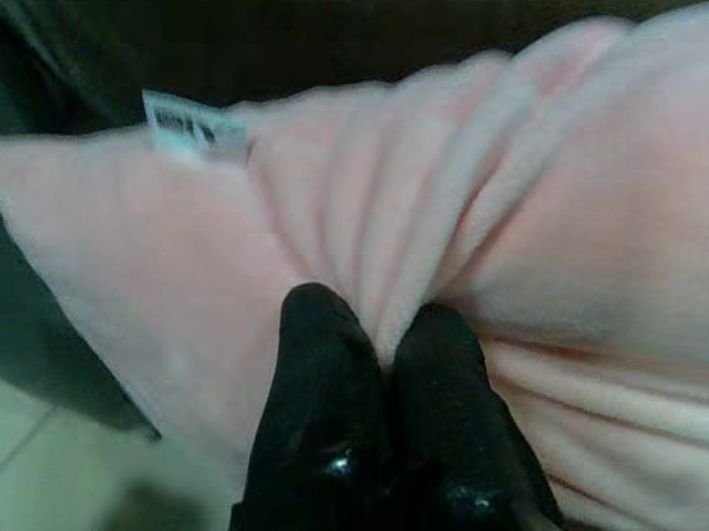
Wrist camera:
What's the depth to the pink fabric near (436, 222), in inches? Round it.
3 in.
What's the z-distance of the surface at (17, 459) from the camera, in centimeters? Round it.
47 cm.
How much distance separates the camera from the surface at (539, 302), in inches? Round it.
3 in.
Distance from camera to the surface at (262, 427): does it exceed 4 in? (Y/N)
N.
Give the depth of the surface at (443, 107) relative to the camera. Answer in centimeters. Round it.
10 cm.
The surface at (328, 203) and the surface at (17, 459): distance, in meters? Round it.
0.51 m.
